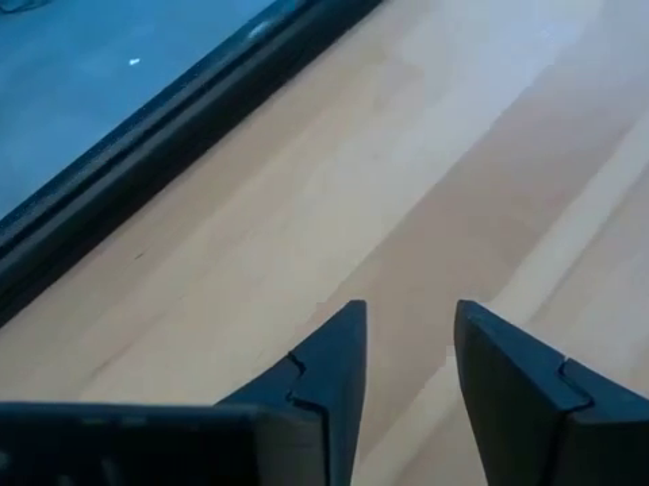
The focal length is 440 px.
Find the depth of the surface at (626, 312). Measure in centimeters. 13.9 cm
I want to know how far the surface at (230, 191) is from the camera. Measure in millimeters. 200 mm
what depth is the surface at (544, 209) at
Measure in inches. 6.4 in
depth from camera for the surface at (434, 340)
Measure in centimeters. 14.8 cm
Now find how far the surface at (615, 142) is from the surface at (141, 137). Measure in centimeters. 20.5 cm
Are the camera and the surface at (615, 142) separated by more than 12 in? No
